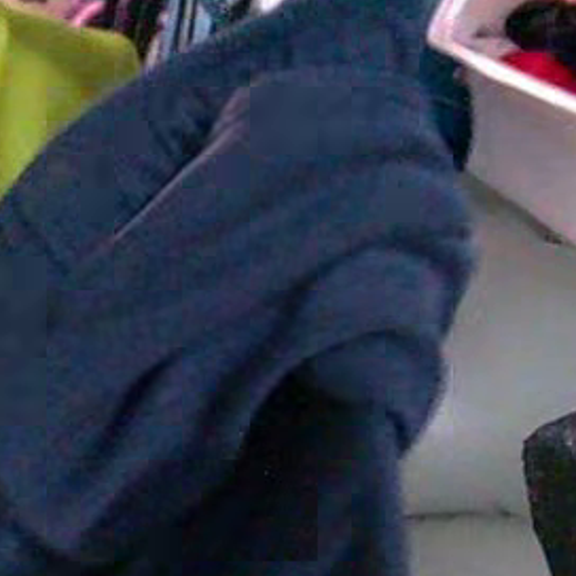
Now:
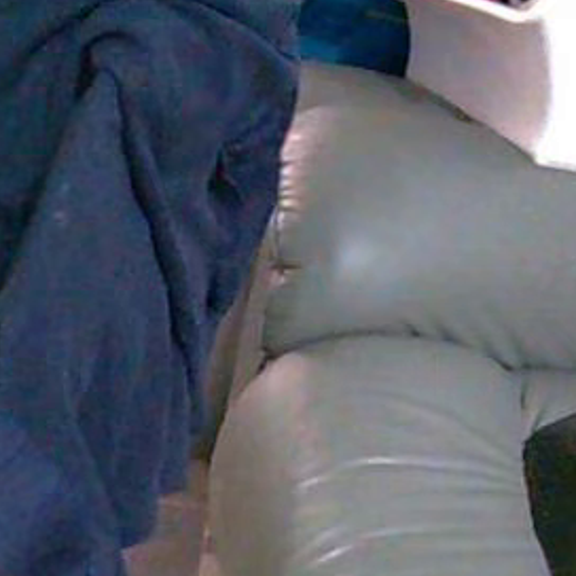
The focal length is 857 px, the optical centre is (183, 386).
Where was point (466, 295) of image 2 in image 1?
hidden
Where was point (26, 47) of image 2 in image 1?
[76, 303]
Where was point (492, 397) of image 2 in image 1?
out of view
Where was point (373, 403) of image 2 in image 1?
out of view
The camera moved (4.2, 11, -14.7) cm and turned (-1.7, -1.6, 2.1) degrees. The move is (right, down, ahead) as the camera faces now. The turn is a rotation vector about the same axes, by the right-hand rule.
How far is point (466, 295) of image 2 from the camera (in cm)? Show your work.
Match in image 1: hidden, so can't triangulate
Depth by eye ≈ 73.4 cm
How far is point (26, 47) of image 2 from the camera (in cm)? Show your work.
Match in image 1: (76, 303)
Lens distortion: small
Corrected for the turn = (76, 303) rotated by (1.7, 1.6, -2.1) degrees = (96, 281)
Disparity in y = 281 − 47 = 234 px
Pixels from centre = 281 − 386 = -105 px
Depth = (focal length × move down − pixels from centre × move ahead) ÷ disparity = (857 × 11 − (-105) × (-14.7)) ÷ 234 = (9427 − 1543.5) ÷ 234 = 7883.5 ÷ 234 = 33.7 cm
